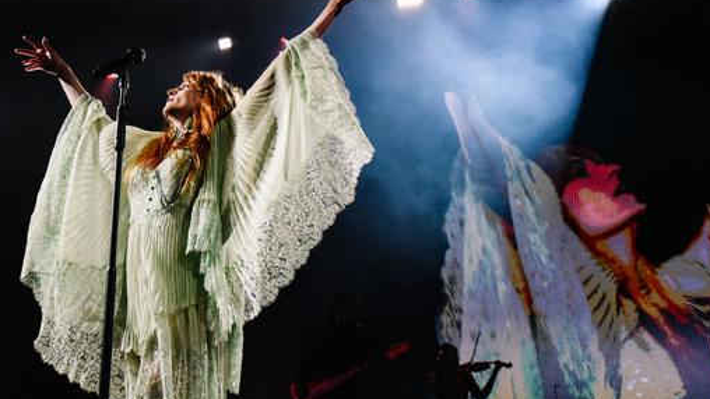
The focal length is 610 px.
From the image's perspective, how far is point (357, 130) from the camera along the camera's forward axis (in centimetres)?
169

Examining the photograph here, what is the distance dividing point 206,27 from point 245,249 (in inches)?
104

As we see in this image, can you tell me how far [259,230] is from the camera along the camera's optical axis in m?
1.72

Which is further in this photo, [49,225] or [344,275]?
[344,275]

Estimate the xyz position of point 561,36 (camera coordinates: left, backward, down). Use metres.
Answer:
(-1.47, -4.39, -1.16)

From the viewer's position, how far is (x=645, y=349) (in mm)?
3933

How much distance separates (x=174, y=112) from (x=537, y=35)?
325cm

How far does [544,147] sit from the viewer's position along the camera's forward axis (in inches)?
176

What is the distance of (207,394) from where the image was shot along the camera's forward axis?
1.60 m

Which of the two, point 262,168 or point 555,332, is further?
point 555,332

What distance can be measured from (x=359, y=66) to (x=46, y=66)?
260 cm

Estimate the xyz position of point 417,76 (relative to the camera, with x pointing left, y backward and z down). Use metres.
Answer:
(-0.45, -4.45, -0.89)

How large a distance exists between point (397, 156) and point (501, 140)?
767 millimetres

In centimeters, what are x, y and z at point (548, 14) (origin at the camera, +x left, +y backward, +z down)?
(-137, -437, -131)

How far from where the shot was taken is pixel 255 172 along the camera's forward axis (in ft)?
5.95

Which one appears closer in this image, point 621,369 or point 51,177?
point 51,177

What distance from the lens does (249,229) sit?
175 cm

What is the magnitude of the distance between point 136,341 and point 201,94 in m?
0.78

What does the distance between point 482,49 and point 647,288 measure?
2.01 m

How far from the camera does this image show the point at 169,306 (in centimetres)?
163

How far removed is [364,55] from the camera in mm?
4384
